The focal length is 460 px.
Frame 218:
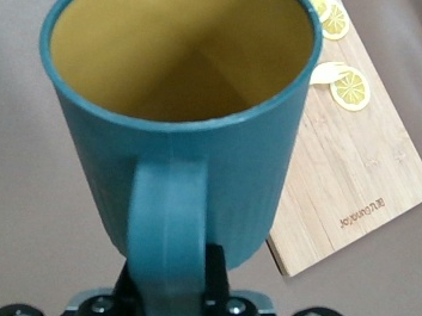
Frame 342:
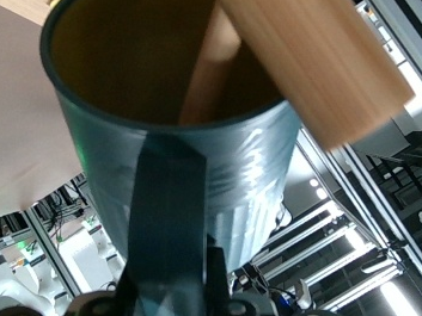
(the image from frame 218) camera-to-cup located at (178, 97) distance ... 19.4 cm
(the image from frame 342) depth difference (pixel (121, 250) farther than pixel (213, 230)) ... 2.4 cm
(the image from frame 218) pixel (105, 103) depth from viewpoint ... 17.0 cm
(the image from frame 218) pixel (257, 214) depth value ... 15.1 cm
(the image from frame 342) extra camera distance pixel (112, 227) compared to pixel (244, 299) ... 2.5 cm
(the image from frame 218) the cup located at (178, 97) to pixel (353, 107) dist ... 43.4 cm
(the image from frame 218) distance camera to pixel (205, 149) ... 11.2 cm
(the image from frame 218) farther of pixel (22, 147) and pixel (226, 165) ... pixel (22, 147)
